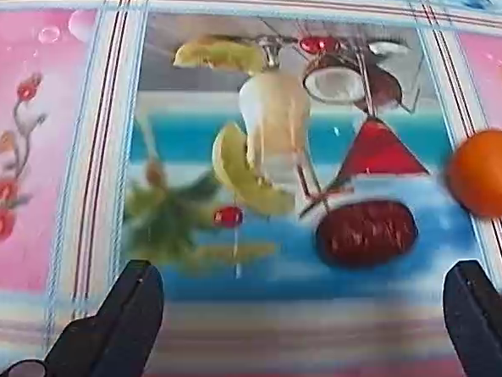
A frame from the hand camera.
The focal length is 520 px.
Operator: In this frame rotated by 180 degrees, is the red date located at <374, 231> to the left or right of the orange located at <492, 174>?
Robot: right
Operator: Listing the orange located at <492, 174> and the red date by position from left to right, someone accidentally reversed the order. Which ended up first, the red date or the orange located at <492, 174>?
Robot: the orange
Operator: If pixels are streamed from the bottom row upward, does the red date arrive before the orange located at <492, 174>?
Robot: yes
